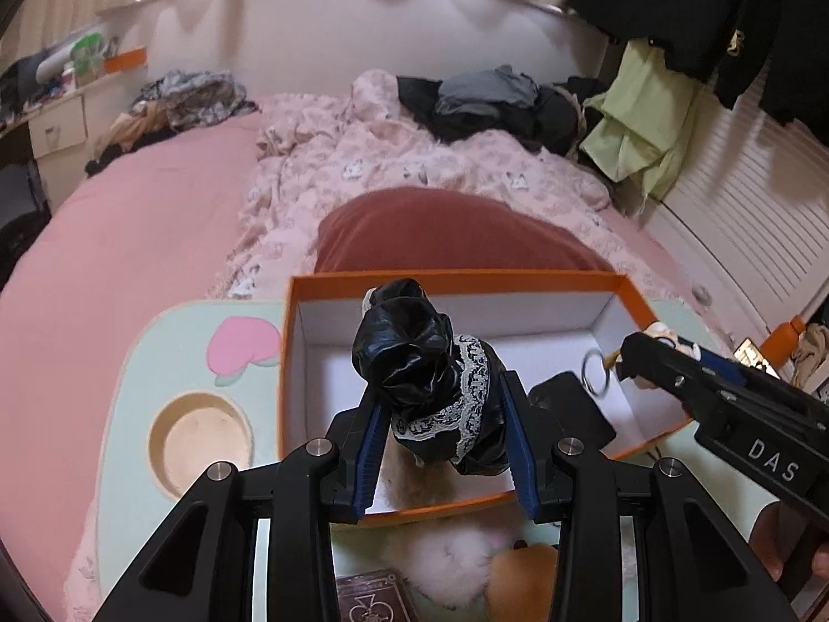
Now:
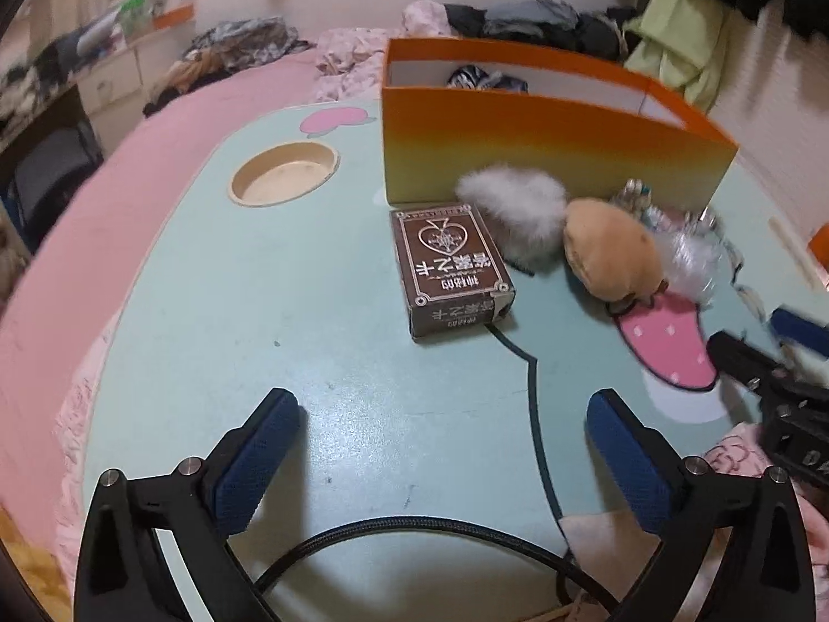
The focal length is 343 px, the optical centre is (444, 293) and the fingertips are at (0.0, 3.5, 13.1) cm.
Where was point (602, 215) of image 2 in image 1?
[524, 577]
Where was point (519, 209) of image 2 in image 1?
[441, 580]
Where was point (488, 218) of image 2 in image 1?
[411, 586]
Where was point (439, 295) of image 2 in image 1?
out of view
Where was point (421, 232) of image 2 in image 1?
[351, 611]
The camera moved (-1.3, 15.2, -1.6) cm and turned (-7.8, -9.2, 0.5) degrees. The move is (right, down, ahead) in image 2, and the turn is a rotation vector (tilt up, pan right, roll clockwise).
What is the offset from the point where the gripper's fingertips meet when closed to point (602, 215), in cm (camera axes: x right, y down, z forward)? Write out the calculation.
In image 1: (524, 577)
Lens distortion: too large to triangulate
Estimated depth: about 13.6 cm
Right of the camera: about 6.9 cm
Down from the camera: about -3.4 cm
Offset = (right, down, depth) - fingertips = (6.9, -3.4, 13.6) - (0.0, 3.5, 13.1) = (6.9, -6.9, 0.5) cm
Is that point where the fingertips would close? no
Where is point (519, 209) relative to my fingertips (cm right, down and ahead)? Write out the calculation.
In image 1: (441, 580)
Lens distortion: too large to triangulate
Estimated depth: about 14.3 cm
Right of the camera = (x - centre x) * depth / focal length = (519 - 444) * 14.3 / 343 = 3.1 cm
Down from the camera = (y - centre y) * depth / focal length = (209 - 293) * 14.3 / 343 = -3.5 cm
Offset = (right, down, depth) - fingertips = (3.1, -3.5, 14.3) - (0.0, 3.5, 13.1) = (3.1, -7.0, 1.2) cm
Is that point where the fingertips would close? no
